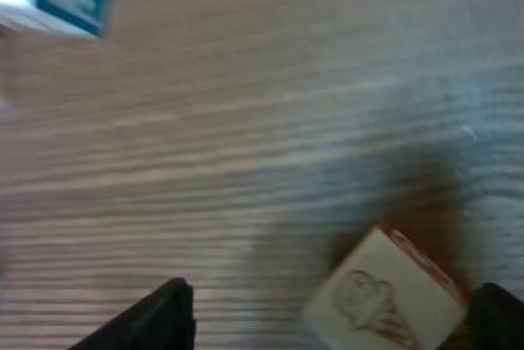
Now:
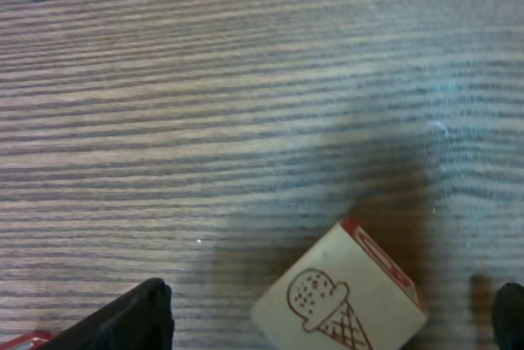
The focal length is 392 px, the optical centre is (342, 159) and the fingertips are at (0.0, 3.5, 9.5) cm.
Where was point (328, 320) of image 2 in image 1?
[374, 318]
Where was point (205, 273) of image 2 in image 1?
[254, 278]
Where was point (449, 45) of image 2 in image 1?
[473, 53]
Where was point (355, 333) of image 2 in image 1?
[401, 329]
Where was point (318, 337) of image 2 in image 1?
[365, 334]
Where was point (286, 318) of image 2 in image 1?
[334, 317]
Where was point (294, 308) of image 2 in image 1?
[341, 308]
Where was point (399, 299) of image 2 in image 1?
[440, 296]
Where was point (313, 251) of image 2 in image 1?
[356, 254]
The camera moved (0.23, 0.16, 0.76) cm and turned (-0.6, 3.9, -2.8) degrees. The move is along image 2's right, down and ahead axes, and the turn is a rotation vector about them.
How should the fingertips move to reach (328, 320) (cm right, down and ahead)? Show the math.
Same point in image 1: (374, 318)
Lens distortion: small, but the parallax is too slight for a reliable depth
Depth by eye: about 8.6 cm
Right of the camera = (x - centre x) * depth / focal length = (328 - 342) * 8.6 / 392 = -0.3 cm
Down from the camera = (y - centre y) * depth / focal length = (320 - 159) * 8.6 / 392 = 3.5 cm
Offset = (right, down, depth) - fingertips = (-0.3, 3.5, 8.6) - (0.0, 3.5, 9.5) = (-0.3, 0.0, -0.9) cm
Would the fingertips close on that exact spot? yes
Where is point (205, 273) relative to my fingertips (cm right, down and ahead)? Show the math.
Same point in image 1: (254, 278)
Lens distortion: small
Without the rotation = (254, 278) rotated by (0.6, -3.9, 2.8) degrees = (220, 271)
Disparity in x = 220 - 205 = 15 px
Pixels from centre = 220 - 342 = -122 px
Depth = (focal length * move right - pixels from centre * move ahead) / disparity = (392 * 0.23 - (-122) * 0.76) / 15 = (90.16 - (-92.72)) / 15 = 182.88 / 15 = 12.2 cm
Right of the camera = (x - centre x) * depth / focal length = (205 - 342) * 12.2 / 392 = -4.3 cm
Down from the camera = (y - centre y) * depth / focal length = (273 - 159) * 12.2 / 392 = 3.5 cm
Offset = (right, down, depth) - fingertips = (-4.3, 3.5, 12.2) - (0.0, 3.5, 9.5) = (-4.3, 0.0, 2.7) cm
Would the fingertips close on that exact spot? no
